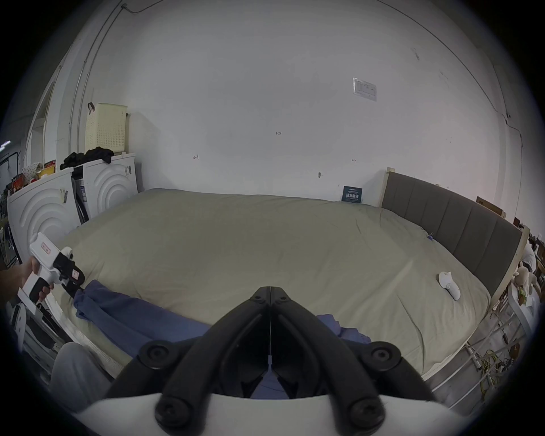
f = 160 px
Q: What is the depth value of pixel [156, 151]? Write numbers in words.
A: One hundred nine centimetres.
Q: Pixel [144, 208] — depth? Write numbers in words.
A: Seventy-four centimetres.
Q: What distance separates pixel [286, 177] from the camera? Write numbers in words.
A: One hundred eighteen centimetres.
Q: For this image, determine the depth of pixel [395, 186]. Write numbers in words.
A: Ninety-six centimetres.
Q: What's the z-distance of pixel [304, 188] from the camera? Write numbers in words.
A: One hundred twenty-one centimetres.
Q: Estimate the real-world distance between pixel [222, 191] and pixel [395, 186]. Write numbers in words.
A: One hundred thirty-three centimetres.
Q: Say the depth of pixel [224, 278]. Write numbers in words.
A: Thirty-eight centimetres.
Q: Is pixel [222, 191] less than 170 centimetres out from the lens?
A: Yes.
